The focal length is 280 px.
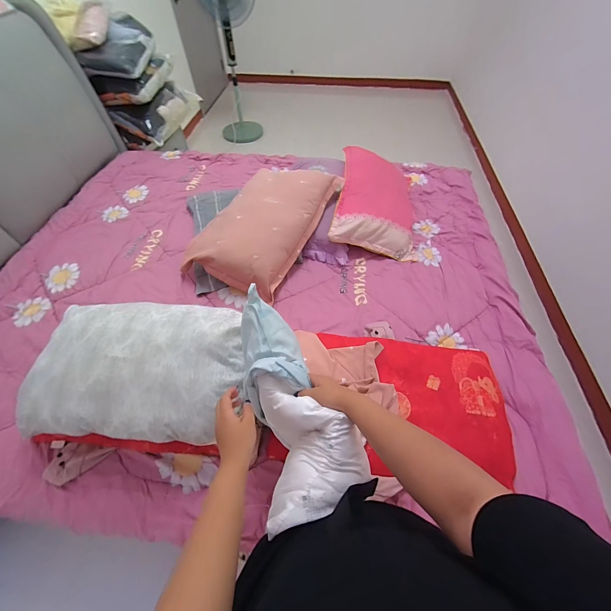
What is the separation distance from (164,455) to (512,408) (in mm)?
1001

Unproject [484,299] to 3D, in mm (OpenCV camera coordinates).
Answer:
(658, -23, 1029)

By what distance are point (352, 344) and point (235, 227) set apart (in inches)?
23.32

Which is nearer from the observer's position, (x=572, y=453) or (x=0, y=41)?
(x=572, y=453)

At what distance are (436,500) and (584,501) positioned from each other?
621 millimetres

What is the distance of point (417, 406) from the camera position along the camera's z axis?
781mm

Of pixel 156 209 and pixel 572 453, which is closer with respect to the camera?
pixel 572 453

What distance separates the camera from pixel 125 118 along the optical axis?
160.5 centimetres

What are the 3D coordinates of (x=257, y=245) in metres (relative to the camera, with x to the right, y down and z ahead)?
(-0.170, -0.212, 0.995)

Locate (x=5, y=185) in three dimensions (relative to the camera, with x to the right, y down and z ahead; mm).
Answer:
(-1239, -495, 1153)

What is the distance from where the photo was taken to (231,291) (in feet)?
3.523

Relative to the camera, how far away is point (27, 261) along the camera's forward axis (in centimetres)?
116.5

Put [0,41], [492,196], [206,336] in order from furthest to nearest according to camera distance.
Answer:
1. [492,196]
2. [0,41]
3. [206,336]

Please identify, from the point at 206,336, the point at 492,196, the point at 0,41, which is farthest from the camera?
the point at 492,196

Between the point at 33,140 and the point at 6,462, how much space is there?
4.246 feet

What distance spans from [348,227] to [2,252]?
1429 mm

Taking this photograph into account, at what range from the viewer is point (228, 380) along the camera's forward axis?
0.693m

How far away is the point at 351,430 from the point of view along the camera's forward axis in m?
0.470

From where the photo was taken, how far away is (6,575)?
1.093 metres

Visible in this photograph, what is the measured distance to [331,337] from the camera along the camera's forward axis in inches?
35.81

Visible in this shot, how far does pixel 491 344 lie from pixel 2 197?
1.964m

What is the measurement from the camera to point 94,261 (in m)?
1.184
